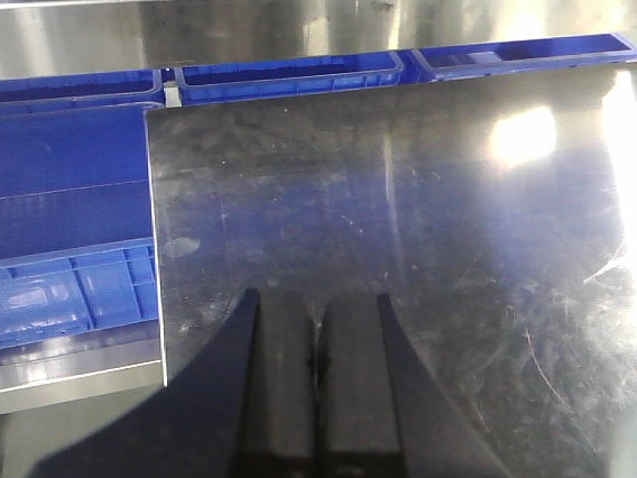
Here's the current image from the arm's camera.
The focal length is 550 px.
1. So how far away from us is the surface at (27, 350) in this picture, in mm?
766 millimetres.
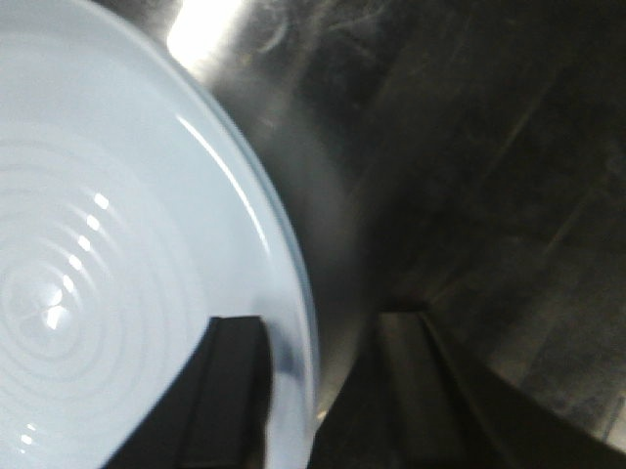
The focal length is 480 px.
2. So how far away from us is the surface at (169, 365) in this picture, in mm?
142 millimetres.
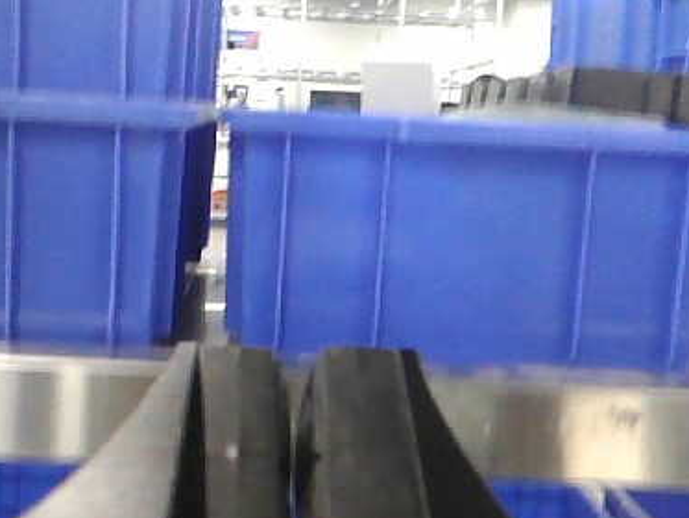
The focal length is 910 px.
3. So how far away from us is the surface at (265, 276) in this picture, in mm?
589 millimetres.
